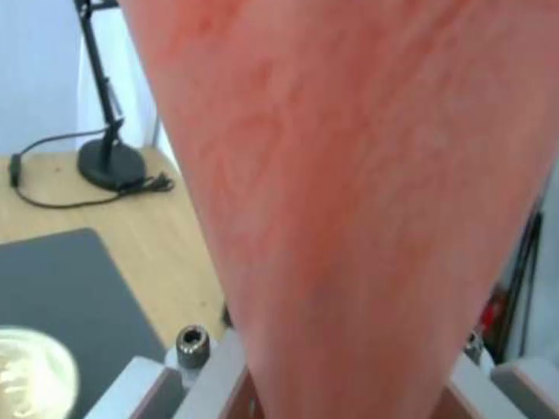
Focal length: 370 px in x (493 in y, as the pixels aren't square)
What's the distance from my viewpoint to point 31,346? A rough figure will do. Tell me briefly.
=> 39 cm from the camera.
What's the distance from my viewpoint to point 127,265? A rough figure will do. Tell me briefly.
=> 60 cm from the camera.
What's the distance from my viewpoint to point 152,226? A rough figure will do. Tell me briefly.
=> 68 cm from the camera.
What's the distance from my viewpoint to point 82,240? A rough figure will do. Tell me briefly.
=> 59 cm from the camera.
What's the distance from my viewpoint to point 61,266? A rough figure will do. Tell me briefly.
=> 55 cm from the camera.
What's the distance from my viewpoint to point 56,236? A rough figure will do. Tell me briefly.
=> 58 cm from the camera.
